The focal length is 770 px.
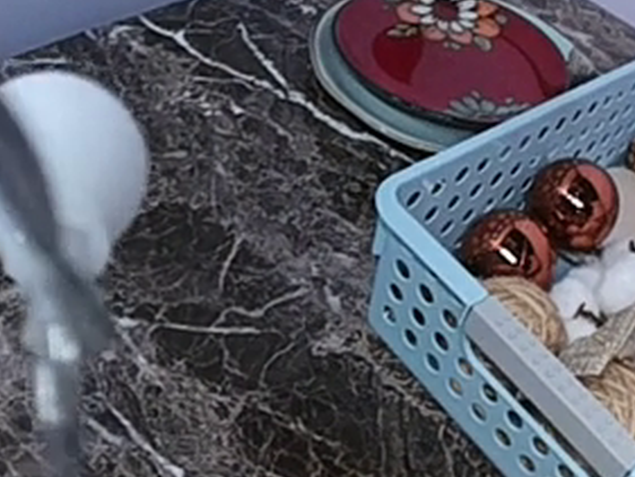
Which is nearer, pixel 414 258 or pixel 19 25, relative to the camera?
pixel 414 258

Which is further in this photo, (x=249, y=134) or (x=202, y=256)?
(x=249, y=134)

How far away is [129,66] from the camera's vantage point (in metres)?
0.477

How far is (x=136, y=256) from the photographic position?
0.370 m

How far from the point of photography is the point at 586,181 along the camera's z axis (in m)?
0.365

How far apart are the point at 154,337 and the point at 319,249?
97mm

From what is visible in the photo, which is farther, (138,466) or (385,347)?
(385,347)

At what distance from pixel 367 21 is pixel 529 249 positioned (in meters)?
0.225

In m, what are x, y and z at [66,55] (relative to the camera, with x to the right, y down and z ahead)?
(-0.164, -0.120, 0.480)

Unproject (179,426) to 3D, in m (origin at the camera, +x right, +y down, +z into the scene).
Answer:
(-0.056, 0.078, 0.311)

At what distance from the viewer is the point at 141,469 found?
295mm

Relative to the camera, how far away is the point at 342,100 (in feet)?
1.450

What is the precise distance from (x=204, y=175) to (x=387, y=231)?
14.0 cm

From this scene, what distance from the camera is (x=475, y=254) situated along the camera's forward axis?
354mm

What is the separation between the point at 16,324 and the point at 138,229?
82 mm

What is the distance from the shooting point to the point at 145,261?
0.368 metres

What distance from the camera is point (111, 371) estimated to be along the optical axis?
32.3 cm
